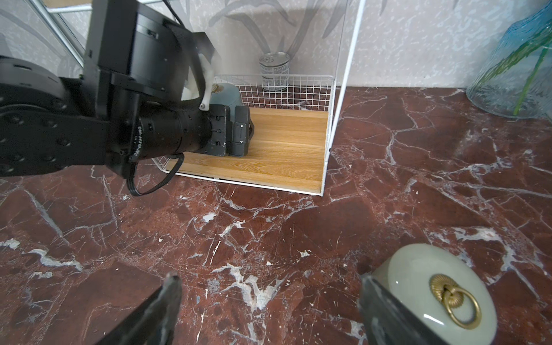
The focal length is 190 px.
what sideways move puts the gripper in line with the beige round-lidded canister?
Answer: Right 12.7cm
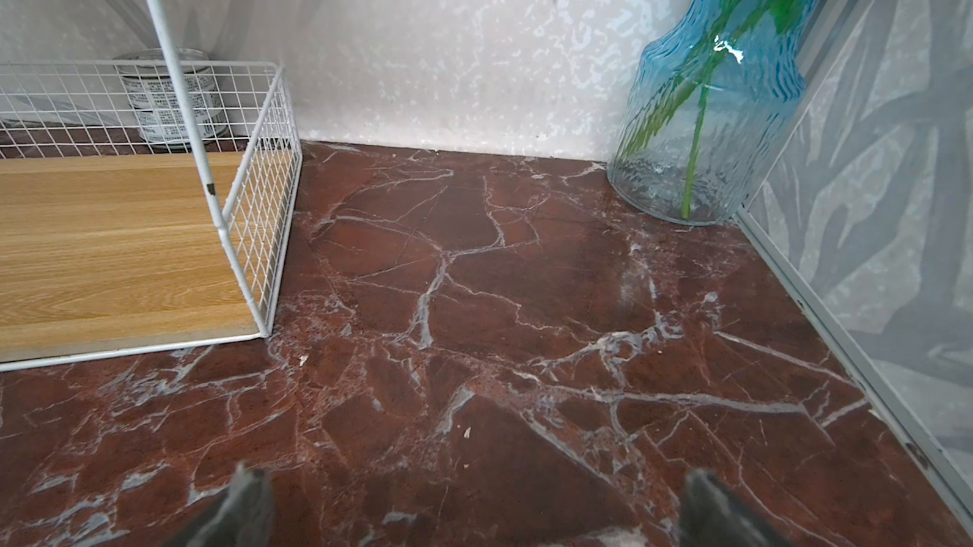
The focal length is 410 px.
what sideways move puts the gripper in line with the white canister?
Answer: Left 27.5cm
